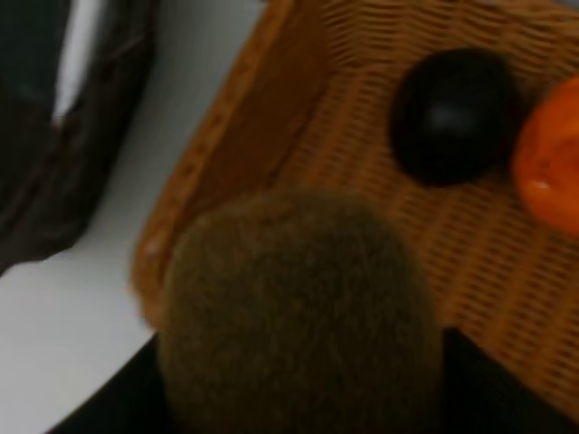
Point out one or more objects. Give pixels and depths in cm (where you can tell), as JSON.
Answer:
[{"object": "orange", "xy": [552, 154]}, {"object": "mangosteen", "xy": [455, 116], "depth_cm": 25.9}, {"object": "light orange-tan basket", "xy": [271, 136], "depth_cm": 29.7}, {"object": "brown kiwi", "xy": [293, 306]}]

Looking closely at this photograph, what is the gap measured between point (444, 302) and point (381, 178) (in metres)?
0.077

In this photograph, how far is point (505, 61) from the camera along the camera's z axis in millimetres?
270

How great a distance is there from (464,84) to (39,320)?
10.60 inches

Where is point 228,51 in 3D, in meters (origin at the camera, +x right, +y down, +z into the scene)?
(-0.037, -0.106, 0.343)

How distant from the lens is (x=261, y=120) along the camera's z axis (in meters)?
0.278

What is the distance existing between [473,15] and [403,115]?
0.059 metres

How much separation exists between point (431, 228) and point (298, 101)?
102 mm

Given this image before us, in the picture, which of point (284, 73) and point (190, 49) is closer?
point (284, 73)

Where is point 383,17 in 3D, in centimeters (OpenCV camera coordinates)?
(5.0, -10.7, 28.9)

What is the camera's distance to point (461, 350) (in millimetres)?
103

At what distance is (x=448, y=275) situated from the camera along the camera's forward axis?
0.300m

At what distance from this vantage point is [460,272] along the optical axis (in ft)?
0.983

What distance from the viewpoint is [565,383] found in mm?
285

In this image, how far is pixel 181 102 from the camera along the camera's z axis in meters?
0.341

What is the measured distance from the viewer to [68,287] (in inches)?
12.89

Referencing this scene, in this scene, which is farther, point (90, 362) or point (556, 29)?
point (90, 362)
